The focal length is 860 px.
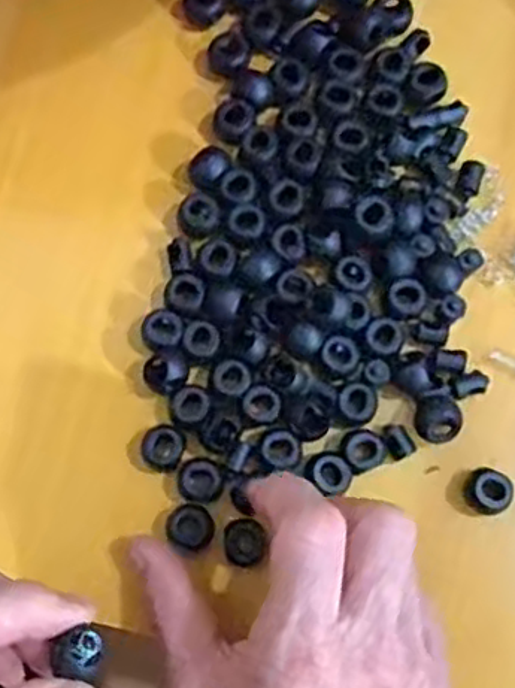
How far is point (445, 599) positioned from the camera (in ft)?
1.074

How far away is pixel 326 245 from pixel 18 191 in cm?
12.8

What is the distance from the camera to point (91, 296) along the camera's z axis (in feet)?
1.125

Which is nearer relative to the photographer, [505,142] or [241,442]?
[241,442]

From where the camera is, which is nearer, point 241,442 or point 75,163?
point 241,442

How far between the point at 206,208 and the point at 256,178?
23 millimetres

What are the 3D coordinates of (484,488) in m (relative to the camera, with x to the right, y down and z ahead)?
(0.084, 0.054, 0.323)

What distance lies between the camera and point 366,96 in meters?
0.359

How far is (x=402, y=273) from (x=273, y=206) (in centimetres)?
5.7

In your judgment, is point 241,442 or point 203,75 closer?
point 241,442

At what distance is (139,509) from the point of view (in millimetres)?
325

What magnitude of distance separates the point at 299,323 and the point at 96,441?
0.297 feet

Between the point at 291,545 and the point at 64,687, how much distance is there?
78mm

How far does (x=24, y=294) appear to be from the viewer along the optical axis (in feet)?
1.125

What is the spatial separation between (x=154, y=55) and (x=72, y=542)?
0.205m

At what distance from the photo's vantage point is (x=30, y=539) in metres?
0.319

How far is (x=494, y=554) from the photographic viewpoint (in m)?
0.332

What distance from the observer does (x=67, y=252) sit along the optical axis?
0.347 meters

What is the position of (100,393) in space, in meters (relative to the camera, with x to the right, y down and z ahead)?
(-0.061, 0.019, 0.333)

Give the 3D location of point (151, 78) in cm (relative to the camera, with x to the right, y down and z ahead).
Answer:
(-4.5, -11.2, 36.8)

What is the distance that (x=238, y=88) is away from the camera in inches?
14.21
